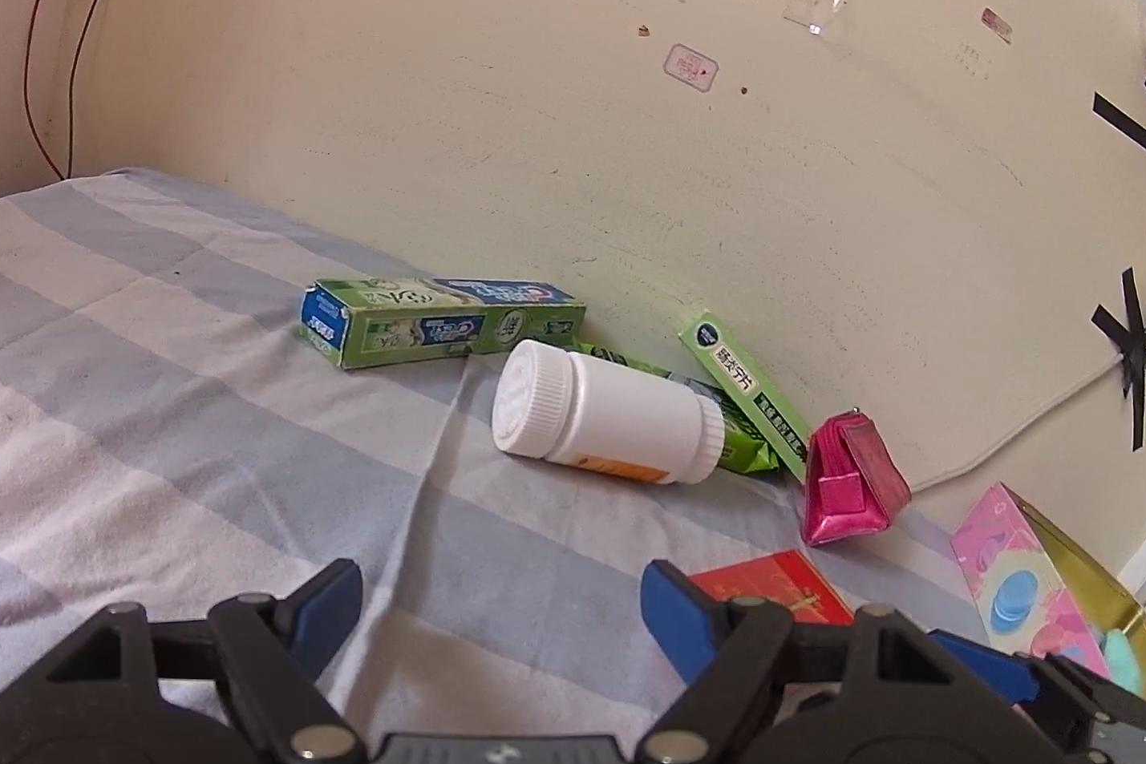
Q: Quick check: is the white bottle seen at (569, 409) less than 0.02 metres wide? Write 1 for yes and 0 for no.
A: 0
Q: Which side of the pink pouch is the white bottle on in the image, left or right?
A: left
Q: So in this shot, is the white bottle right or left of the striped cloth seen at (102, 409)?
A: right
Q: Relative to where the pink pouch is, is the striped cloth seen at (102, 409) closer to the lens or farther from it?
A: closer
